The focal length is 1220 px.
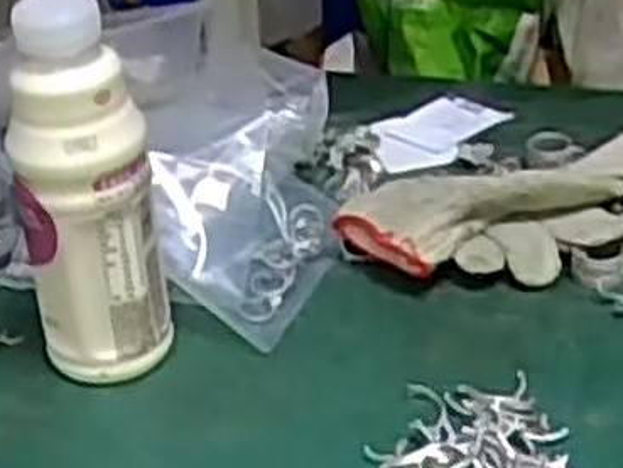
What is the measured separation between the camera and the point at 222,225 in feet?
2.34

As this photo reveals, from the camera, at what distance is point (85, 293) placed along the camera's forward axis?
59.0 centimetres

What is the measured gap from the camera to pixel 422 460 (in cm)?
54.6

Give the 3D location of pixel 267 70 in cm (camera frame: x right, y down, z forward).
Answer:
(-2.9, -10.8, 80.3)

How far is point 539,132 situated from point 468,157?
48 mm

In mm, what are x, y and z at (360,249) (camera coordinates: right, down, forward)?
(28, 9, 704)

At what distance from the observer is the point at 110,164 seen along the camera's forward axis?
0.56m

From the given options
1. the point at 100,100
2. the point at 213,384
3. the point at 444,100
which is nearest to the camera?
the point at 100,100

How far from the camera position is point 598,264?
67.1 cm

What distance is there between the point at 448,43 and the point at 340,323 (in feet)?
3.86

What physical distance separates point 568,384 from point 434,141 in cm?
28.5

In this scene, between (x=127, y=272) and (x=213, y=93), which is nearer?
(x=127, y=272)

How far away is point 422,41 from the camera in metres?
1.91

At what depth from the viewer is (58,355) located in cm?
61.8

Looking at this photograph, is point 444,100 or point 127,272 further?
point 444,100

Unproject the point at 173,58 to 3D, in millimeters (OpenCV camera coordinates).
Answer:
(-94, -119, 820)

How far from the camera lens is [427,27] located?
73.51 inches

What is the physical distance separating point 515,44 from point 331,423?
4.131 ft

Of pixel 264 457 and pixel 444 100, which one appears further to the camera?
pixel 444 100

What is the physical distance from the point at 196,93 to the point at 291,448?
304 mm

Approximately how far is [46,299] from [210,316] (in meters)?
0.10

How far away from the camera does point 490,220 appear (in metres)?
0.69

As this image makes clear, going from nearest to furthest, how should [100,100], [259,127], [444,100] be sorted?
[100,100] < [259,127] < [444,100]
